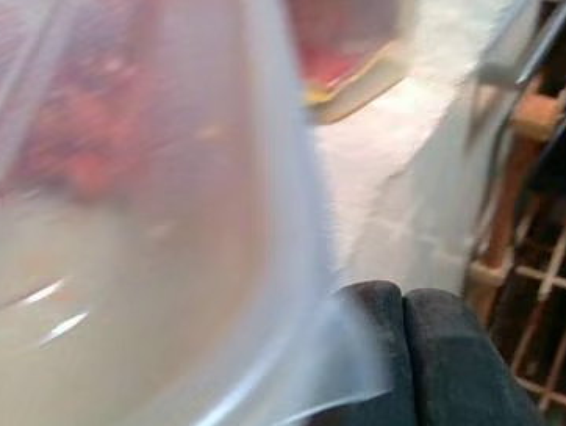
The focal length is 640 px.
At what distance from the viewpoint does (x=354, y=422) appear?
60 mm

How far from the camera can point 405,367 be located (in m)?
0.069

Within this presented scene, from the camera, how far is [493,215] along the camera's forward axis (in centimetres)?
66.6

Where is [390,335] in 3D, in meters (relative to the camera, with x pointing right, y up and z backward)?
(0.013, -0.014, -0.073)

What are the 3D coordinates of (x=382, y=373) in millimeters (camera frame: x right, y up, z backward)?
(11, -17, -66)

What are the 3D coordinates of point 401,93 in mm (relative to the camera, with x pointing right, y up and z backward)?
(51, 51, -272)

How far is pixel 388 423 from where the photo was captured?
6.0cm

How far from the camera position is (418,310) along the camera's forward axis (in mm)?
79

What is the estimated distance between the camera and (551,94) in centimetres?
61.4

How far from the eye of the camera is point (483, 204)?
590 mm

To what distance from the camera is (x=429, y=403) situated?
63mm

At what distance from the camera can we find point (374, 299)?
0.082 m
